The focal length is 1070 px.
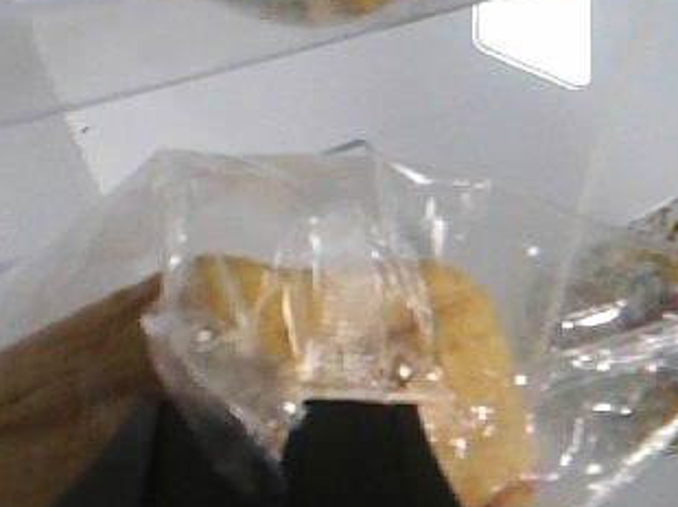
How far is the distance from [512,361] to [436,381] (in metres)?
0.018

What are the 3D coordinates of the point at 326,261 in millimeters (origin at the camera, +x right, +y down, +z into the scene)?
(-2, 1, 153)

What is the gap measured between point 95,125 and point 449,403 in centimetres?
25.4

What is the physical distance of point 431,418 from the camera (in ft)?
0.480

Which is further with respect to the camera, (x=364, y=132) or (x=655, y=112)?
(x=655, y=112)

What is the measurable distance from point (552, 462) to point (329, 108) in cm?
29.0

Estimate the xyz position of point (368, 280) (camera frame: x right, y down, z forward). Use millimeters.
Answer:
(4, 4, 153)

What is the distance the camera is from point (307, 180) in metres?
0.167

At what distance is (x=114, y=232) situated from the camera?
0.160 m

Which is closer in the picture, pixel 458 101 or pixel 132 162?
pixel 132 162

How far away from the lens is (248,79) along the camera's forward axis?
41.7 centimetres

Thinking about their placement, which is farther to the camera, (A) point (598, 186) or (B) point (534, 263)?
(A) point (598, 186)

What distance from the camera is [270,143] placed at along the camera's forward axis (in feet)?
1.353

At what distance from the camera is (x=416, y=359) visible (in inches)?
5.92

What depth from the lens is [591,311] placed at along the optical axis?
0.597ft

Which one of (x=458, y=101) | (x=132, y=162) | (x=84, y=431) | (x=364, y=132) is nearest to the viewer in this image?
(x=84, y=431)

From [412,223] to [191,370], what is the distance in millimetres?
61

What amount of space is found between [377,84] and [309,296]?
1.037 ft

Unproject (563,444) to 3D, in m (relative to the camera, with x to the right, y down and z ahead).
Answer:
(0.033, 0.028, 0.162)

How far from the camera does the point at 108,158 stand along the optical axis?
1.218 feet

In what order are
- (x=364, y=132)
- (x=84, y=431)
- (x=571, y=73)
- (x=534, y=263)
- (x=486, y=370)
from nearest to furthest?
1. (x=84, y=431)
2. (x=486, y=370)
3. (x=534, y=263)
4. (x=364, y=132)
5. (x=571, y=73)

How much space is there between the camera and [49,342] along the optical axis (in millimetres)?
142

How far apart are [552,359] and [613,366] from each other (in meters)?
0.011
